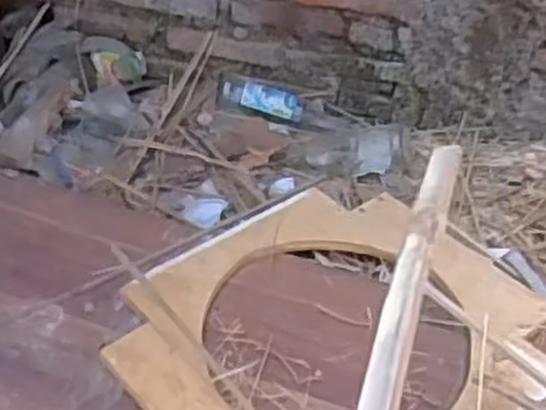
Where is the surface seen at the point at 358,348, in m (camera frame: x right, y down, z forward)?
(0.104, 0.177, 1.000)

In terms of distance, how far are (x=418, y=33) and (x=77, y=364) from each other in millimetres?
756

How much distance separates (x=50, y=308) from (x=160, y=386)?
8.06 inches

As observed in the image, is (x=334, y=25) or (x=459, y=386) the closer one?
(x=459, y=386)

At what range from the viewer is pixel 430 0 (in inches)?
51.27

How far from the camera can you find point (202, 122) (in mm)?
1393

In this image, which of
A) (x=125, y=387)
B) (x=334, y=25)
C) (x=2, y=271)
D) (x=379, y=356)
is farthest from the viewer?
(x=334, y=25)

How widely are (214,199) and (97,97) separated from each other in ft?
0.980

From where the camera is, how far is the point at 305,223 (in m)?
1.156

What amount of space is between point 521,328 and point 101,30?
905mm

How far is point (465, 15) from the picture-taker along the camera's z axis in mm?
1302

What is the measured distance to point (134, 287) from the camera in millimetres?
1021

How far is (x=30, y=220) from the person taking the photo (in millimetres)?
1156

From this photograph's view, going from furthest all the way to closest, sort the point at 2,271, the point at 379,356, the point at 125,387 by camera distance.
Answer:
1. the point at 2,271
2. the point at 125,387
3. the point at 379,356

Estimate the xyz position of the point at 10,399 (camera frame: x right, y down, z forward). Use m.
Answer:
(-0.307, 0.227, 0.931)

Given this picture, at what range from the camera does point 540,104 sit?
137.0cm

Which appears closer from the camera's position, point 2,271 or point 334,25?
point 2,271

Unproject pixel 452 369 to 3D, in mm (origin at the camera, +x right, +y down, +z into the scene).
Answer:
(215, 197, 978)

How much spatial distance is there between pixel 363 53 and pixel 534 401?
2.248 feet

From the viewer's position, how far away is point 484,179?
129.6 centimetres

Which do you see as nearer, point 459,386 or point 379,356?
point 379,356

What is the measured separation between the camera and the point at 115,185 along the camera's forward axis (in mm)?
1259

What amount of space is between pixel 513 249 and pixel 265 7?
57.5 cm
